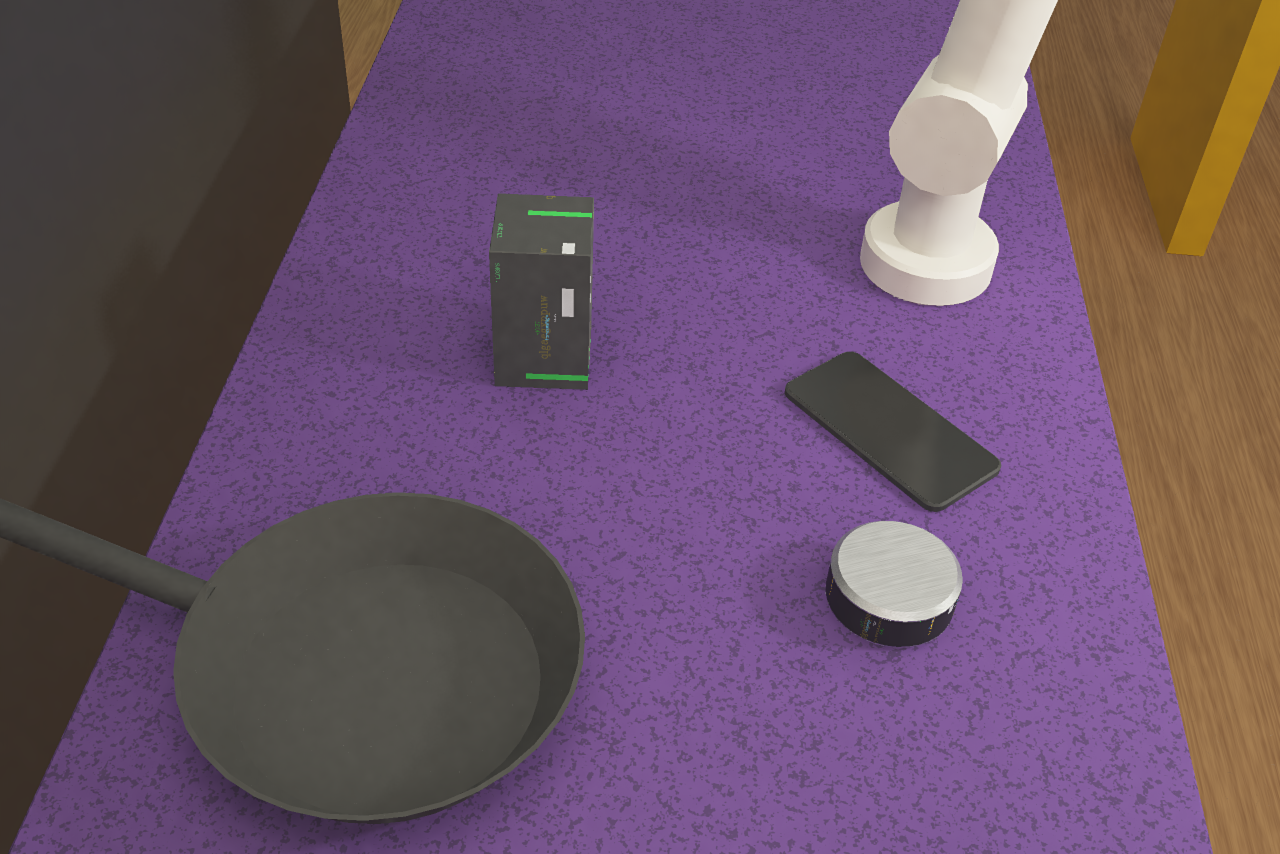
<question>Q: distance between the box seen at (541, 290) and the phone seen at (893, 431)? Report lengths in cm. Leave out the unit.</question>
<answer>27.9</answer>
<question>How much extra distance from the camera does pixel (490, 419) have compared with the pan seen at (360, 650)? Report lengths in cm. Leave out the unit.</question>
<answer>16.1</answer>
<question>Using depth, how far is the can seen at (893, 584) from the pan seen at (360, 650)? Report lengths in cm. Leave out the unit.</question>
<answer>33.9</answer>
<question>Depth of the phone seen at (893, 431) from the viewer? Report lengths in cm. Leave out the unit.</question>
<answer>101.8</answer>
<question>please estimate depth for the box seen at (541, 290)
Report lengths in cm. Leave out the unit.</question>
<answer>98.3</answer>
